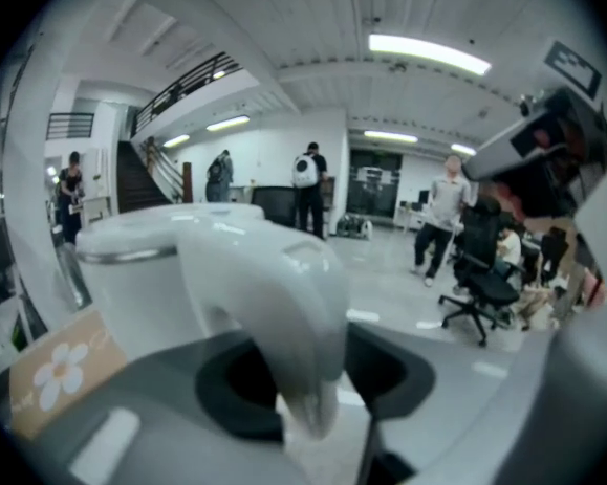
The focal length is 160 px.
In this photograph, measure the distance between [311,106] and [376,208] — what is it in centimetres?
382.7

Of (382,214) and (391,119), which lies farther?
(382,214)

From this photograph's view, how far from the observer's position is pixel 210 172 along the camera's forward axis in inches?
96.35

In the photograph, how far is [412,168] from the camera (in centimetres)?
422.3

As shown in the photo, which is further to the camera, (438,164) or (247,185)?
(438,164)

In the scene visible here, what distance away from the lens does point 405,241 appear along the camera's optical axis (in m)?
3.322

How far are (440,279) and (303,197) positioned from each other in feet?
7.679

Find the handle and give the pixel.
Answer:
(291,313)

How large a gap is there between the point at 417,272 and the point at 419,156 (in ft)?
14.543

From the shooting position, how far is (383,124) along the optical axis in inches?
117.86

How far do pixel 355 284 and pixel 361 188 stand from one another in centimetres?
445.2

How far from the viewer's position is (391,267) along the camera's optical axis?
2.088 meters

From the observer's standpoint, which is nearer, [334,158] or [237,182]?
[334,158]

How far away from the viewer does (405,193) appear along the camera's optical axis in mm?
4529

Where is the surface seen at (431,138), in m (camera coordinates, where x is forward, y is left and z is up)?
(2.711, -3.007, 2.524)

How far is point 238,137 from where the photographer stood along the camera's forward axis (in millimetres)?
3371

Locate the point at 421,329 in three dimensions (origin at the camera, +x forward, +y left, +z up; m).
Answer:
(1.023, -0.992, -0.736)

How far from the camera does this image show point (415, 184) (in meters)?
4.334
